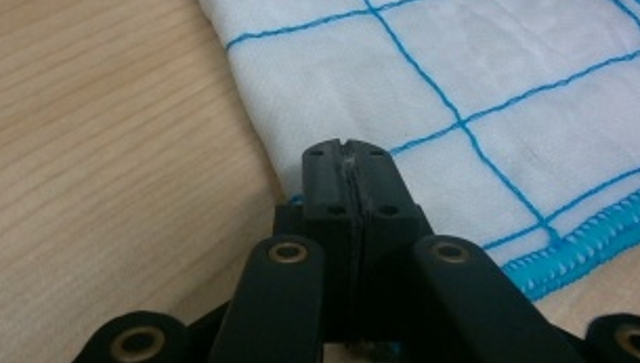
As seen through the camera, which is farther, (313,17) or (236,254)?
(313,17)

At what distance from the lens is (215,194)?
0.367 feet

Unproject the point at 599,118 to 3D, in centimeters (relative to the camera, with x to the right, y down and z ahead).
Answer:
(8.6, -1.9, 14.2)

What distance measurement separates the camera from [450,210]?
10.5 cm

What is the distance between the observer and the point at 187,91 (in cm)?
12.5

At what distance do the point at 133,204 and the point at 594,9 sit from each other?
171 millimetres

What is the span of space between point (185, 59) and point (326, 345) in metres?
0.09

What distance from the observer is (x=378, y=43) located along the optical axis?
0.475 feet

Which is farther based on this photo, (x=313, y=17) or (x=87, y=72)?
(x=313, y=17)

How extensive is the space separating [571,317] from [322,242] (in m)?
0.07

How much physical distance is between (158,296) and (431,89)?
0.314 feet

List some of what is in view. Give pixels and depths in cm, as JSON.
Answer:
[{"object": "cloth", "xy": [485, 49], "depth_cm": 15.0}]

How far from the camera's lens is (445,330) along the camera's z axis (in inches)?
2.41

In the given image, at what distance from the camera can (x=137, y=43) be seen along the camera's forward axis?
13.1 cm

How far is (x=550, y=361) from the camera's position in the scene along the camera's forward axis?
53mm

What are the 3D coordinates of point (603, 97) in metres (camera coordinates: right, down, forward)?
(0.090, -0.027, 0.146)

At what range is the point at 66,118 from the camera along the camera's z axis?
0.12 meters

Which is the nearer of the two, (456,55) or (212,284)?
(212,284)
